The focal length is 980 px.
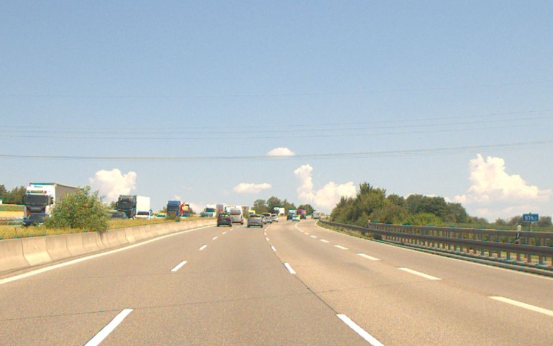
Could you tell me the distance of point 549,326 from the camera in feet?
48.3

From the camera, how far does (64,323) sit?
45.9 feet

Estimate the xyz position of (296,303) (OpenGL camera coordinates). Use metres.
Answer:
(0.37, -2.29, -18.08)

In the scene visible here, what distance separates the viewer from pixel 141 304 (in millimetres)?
17226

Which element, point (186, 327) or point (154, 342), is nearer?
point (154, 342)

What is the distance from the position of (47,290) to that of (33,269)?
7.31m

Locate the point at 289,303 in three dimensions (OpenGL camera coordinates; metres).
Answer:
(0.24, -2.30, -18.14)

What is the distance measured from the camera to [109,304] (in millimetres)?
17114

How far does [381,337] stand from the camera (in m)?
13.0

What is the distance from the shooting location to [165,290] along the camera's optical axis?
20.8 meters

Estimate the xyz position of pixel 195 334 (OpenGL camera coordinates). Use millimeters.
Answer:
(-1076, -2037, -12934)

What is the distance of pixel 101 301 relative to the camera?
1776cm

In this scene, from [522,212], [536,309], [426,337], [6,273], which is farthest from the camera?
[522,212]

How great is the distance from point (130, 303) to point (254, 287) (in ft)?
17.3

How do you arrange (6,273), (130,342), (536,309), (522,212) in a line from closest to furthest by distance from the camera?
(130,342)
(536,309)
(6,273)
(522,212)

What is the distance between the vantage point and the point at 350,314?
1633 cm

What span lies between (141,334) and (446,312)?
6152mm

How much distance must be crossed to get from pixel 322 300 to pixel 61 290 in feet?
17.9

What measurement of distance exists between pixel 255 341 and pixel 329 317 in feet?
11.3

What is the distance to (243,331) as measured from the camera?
13.4 metres

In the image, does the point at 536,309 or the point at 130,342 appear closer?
the point at 130,342

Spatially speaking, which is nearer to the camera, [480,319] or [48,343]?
[48,343]

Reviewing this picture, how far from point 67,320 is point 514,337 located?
6371 millimetres
